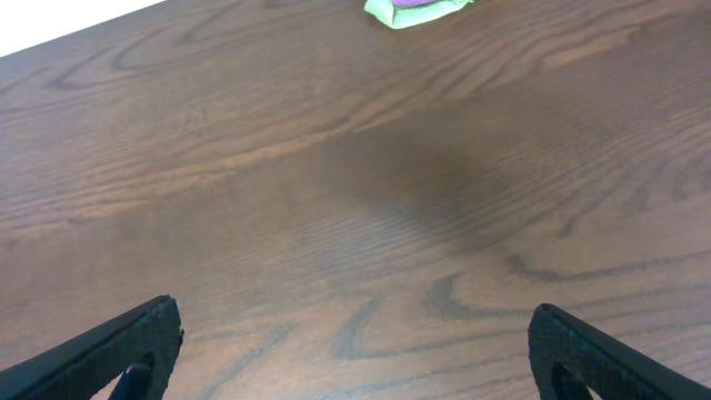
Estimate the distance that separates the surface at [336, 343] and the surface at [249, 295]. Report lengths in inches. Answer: about 3.8 in
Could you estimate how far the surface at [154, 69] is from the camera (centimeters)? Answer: about 49.4 cm
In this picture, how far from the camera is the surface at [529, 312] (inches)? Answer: about 12.0 in
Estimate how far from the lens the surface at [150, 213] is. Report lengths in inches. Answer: about 15.8 in
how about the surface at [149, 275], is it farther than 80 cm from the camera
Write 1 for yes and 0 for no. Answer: 0
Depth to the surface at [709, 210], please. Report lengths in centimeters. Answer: about 31.5 cm
